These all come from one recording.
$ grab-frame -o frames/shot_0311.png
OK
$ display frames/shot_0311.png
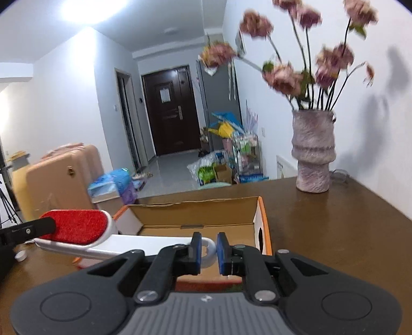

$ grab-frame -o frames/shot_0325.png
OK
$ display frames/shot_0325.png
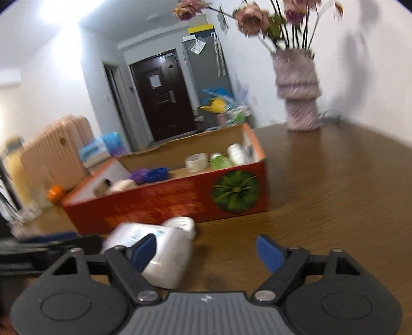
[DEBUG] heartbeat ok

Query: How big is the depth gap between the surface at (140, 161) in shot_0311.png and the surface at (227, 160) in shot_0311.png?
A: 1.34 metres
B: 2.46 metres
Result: A
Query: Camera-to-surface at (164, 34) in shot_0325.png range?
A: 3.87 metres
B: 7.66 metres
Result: A
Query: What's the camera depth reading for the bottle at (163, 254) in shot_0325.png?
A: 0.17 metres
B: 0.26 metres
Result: A
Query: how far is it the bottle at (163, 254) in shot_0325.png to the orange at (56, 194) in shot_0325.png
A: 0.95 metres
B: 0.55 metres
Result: B
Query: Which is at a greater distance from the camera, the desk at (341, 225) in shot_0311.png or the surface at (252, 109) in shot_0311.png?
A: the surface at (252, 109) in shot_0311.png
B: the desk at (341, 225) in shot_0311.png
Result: A
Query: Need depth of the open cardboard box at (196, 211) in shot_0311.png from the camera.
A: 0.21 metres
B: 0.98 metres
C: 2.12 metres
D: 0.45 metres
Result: D
